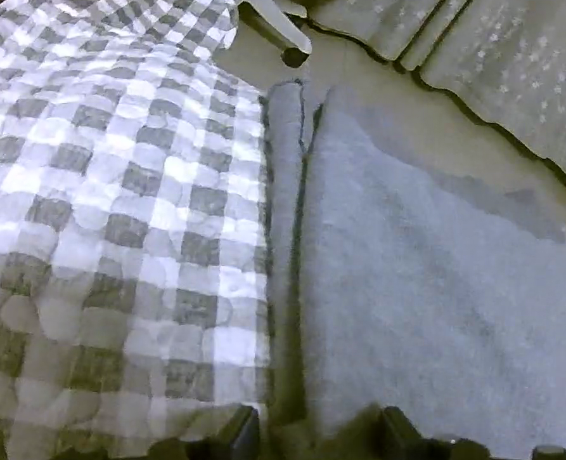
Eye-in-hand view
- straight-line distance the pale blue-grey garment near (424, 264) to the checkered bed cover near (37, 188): 0.18 metres
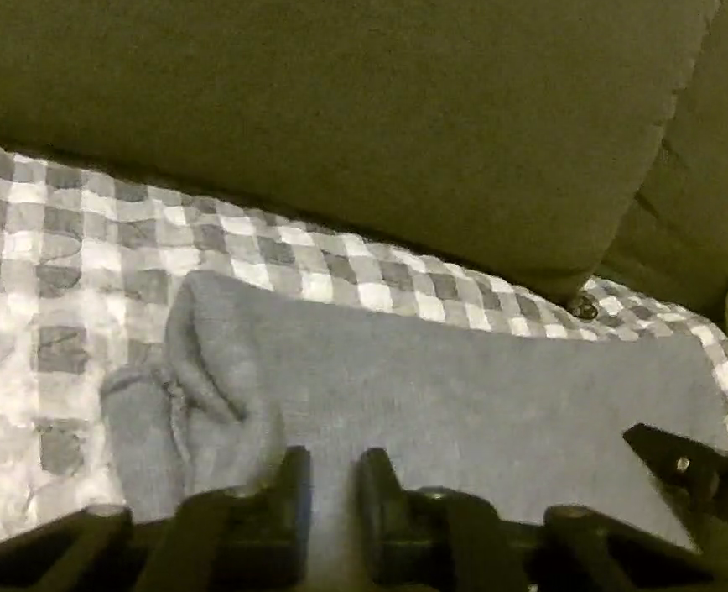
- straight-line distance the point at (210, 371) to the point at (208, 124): 0.15 metres
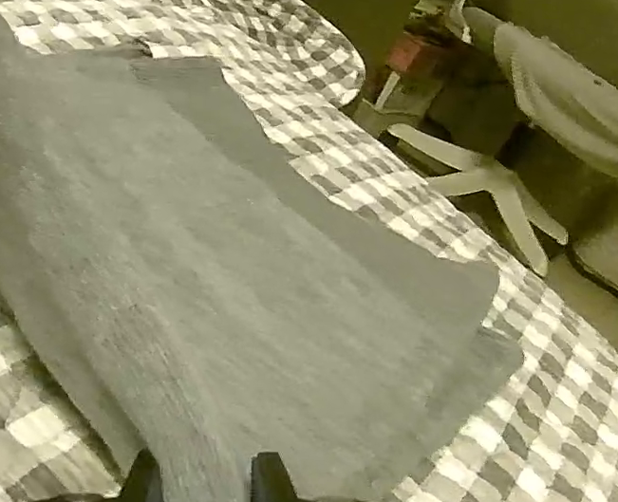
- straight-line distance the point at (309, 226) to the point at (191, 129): 0.08 metres
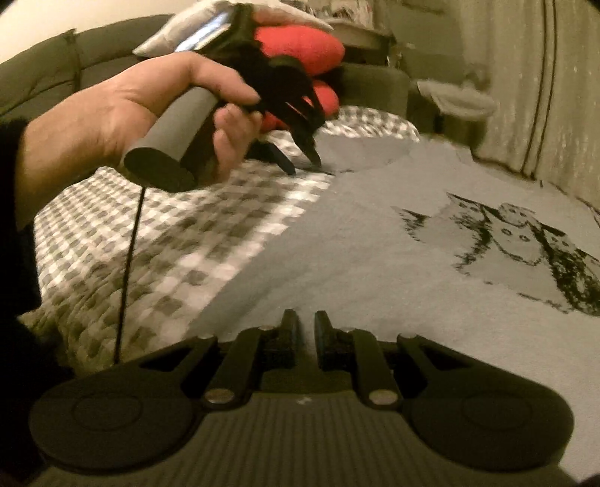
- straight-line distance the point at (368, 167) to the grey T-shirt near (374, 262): 0.19 metres
